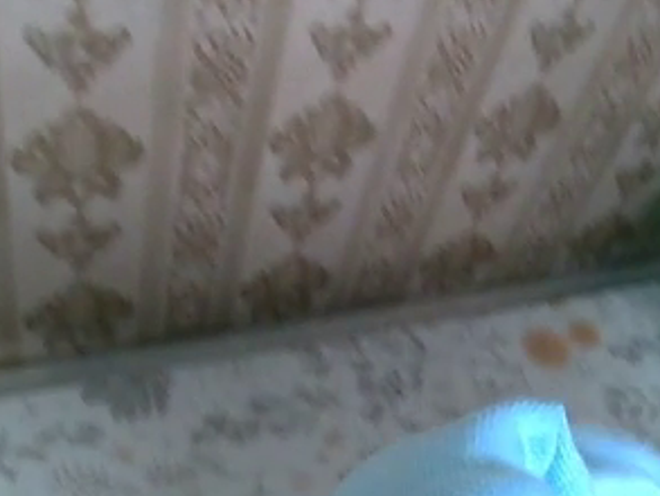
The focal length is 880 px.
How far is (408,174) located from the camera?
58.2 cm

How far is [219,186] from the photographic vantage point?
0.530 m

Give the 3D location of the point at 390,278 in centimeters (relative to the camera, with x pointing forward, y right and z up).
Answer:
(66.9, 4.7, -2.3)

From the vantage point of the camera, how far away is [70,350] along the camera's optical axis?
0.601 m

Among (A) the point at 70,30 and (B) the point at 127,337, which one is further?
(B) the point at 127,337

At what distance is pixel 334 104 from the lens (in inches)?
20.20

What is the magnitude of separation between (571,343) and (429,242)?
0.474ft

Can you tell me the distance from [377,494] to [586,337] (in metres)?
0.640

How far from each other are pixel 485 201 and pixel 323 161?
0.148m

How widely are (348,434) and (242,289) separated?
0.124 m

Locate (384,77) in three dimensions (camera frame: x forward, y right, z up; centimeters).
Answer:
(50.9, 3.2, 9.8)

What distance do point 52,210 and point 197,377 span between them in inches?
6.06

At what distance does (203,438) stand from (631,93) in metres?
0.370

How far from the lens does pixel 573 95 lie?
579mm

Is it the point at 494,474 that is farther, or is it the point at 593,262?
the point at 593,262

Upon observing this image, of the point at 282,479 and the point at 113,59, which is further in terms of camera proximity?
the point at 282,479

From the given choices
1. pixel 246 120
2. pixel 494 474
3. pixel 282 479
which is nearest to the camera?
pixel 494 474

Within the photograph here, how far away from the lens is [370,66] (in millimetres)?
500

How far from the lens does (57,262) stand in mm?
534

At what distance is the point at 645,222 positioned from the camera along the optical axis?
0.737 metres

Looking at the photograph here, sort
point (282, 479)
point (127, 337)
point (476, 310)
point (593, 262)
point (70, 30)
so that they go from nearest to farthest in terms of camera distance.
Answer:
point (70, 30)
point (282, 479)
point (127, 337)
point (476, 310)
point (593, 262)

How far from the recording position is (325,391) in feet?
1.982

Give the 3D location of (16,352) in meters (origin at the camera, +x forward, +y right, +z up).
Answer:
(0.583, -0.203, -0.069)
